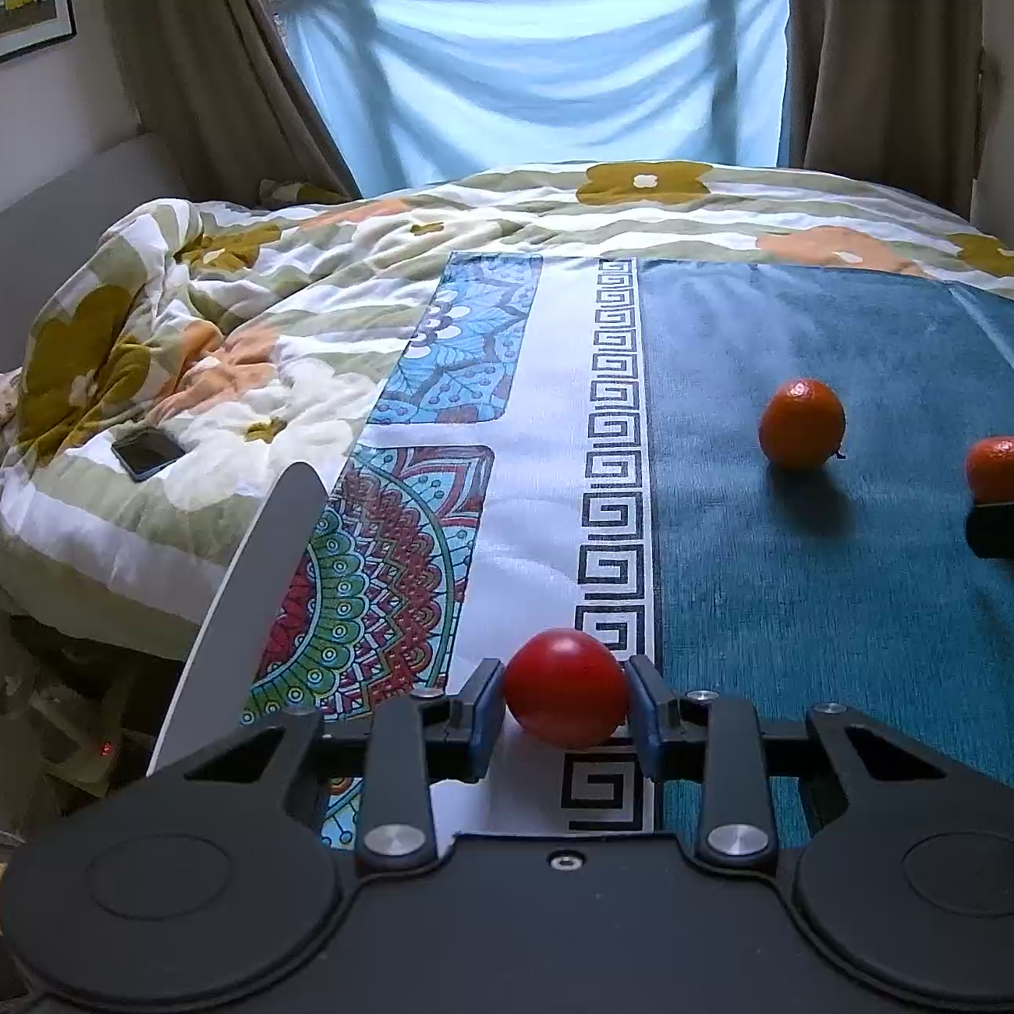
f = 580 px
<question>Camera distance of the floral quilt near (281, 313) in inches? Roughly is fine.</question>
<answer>It's about 31 inches away.</answer>
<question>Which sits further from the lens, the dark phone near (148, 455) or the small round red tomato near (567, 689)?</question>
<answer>The dark phone.</answer>
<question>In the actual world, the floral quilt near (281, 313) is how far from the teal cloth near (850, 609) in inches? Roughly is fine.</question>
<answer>36 inches</answer>
